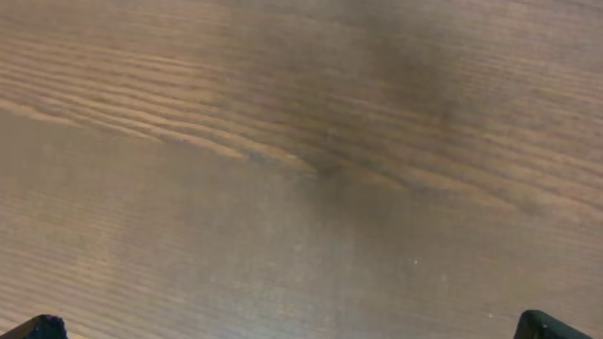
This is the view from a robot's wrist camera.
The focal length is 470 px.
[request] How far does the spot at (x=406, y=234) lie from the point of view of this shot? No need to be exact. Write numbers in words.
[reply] Thirty-seven centimetres.
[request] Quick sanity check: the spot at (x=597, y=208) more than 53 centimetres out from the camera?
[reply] Nope.
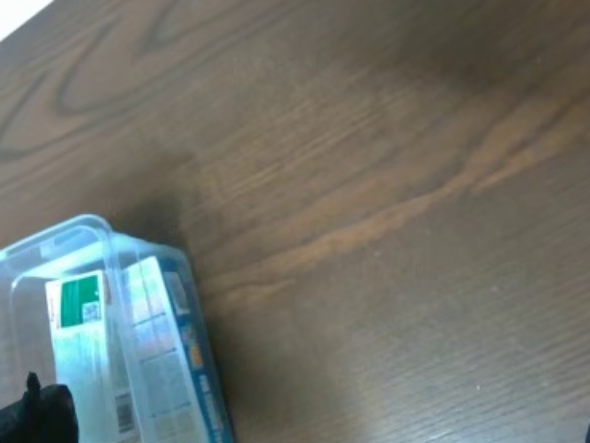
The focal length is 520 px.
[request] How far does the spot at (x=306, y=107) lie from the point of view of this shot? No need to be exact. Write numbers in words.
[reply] Thirty-nine centimetres.
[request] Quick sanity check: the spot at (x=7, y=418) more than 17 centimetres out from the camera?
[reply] Nope.
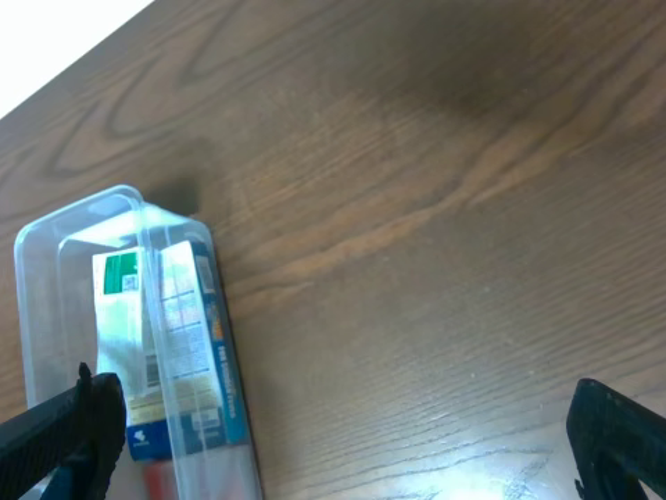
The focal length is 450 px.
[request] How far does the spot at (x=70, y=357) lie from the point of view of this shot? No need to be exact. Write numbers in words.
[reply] Thirty-seven centimetres.
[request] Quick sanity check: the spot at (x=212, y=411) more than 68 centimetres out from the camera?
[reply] Nope.
